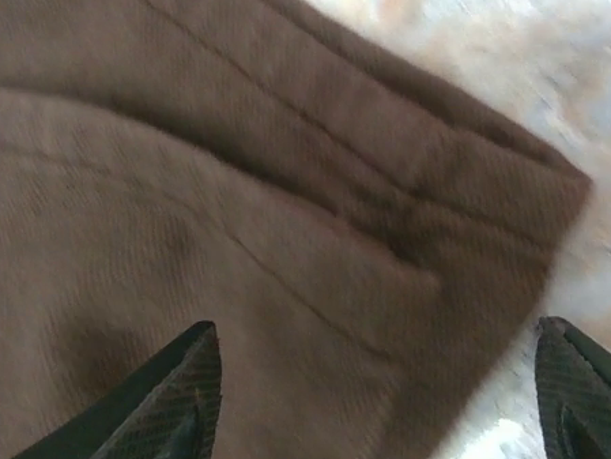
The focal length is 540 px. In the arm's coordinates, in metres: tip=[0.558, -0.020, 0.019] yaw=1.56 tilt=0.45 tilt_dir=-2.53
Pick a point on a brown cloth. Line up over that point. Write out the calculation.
Brown cloth: pixel (168, 149)
Spot straight below the gripper: (379, 349)
Offset right in the image ≈ -0.042 m
Offset up in the image ≈ 0.036 m
Image right, in the arm's axes = (cos(yaw), sin(yaw)) = (cos(1.56), sin(1.56)) = (0.011, 1.000)
Image up, in the arm's axes = (-sin(yaw), cos(yaw)) = (-1.000, 0.011)
Move = offset right * image right + offset up * image up = -0.042 * (0.011, 1.000) + 0.036 * (-1.000, 0.011) = (-0.036, -0.042) m
New position = tip + move = (0.558, -0.020) + (-0.036, -0.042) = (0.522, -0.062) m
Length of the move = sqrt((-0.036)^2 + (-0.042)^2) = 0.055 m
Lined up already (within 0.02 m)? 0.055 >= 0.02, so no
